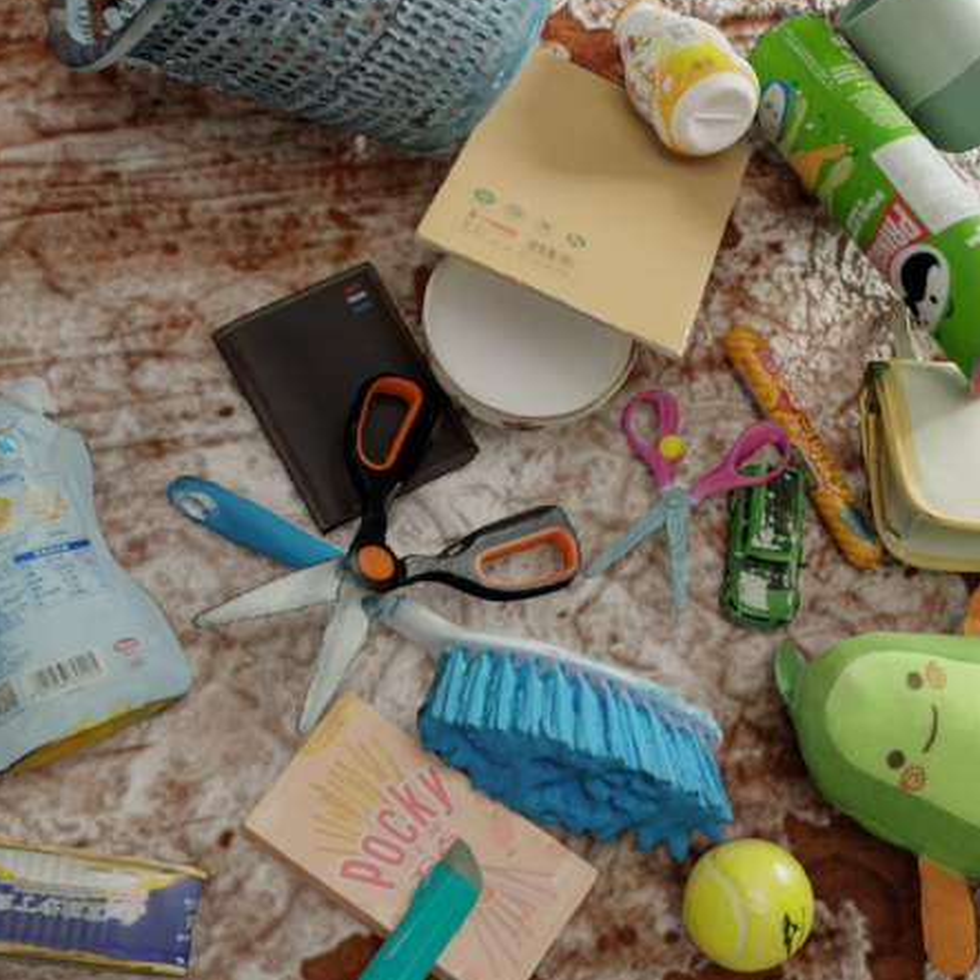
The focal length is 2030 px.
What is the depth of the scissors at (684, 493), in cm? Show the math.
Edge pixels: (650, 389), (597, 576)
Actual span across the line of sight ≈ 10.3 cm
Apparent span = √((650 − 597)² + (576 − 389)²) = 194 px
Distance = focal length × actual span / apparent span = 2030 × 10.3 / 194 = 107.8 cm
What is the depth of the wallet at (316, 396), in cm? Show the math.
Edge pixels: (292, 293), (405, 492)
Actual span across the line of sight ≈ 12.0 cm
Apparent span = √((405 − 292)² + (492 − 293)²) = 229 px
Distance = focal length × actual span / apparent span = 2030 × 12.0 / 229 = 106.4 cm
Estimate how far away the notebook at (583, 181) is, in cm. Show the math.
Edge pixels: (464, 143), (713, 268)
Actual span across the line of sight ≈ 15.0 cm
Apparent span = √((713 − 464)² + (268 − 143)²) = 279 px
Distance = focal length × actual span / apparent span = 2030 × 15.0 / 279 = 109.1 cm
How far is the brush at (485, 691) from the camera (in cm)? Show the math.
Edge pixels: (169, 499), (720, 748)
Actual span across the line of sight ≈ 30.1 cm
Apparent span = √((720 − 169)² + (748 − 499)²) = 605 px
Distance = focal length × actual span / apparent span = 2030 × 30.1 / 605 = 101.0 cm
